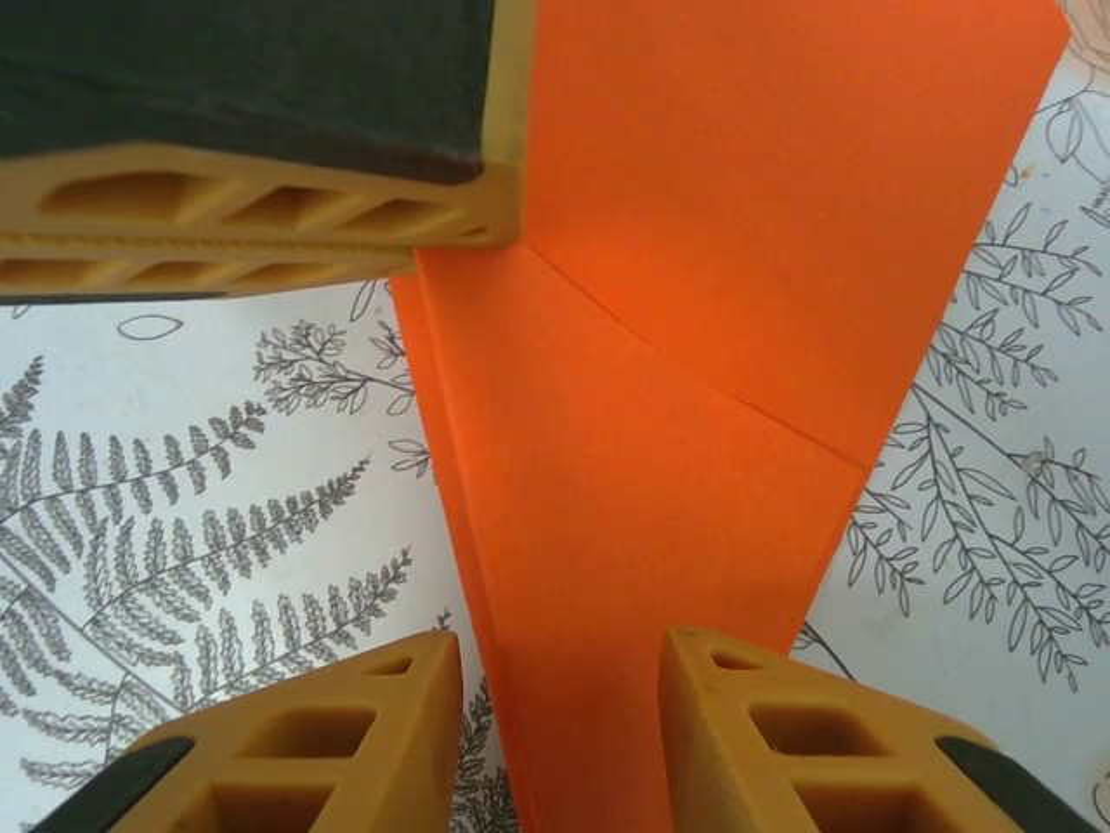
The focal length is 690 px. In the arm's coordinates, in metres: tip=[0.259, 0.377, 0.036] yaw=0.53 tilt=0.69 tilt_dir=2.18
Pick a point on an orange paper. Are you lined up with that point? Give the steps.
Orange paper: at (665, 386)
Spot straight below the gripper: (567, 652)
Error right in the image ~ 0.017 m
Error up in the image ~ 0.042 m
Image right, in the arm's axes = (cos(yaw), sin(yaw)) = (cos(0.53), sin(0.53)) = (0.863, 0.506)
Image up, in the arm's axes = (-sin(yaw), cos(yaw)) = (-0.506, 0.863)
Move = error right * image right + error up * image up = 0.017 * (0.863, 0.506) + 0.042 * (-0.506, 0.863) = (-0.007, 0.045) m
New position = tip + move = (0.259, 0.377) + (-0.007, 0.045) = (0.252, 0.422) m
Distance to move = sqrt((-0.007)**2 + 0.045**2) = 0.046 m
Lined up (within 0.02 m)? 0.046 >= 0.02, so no
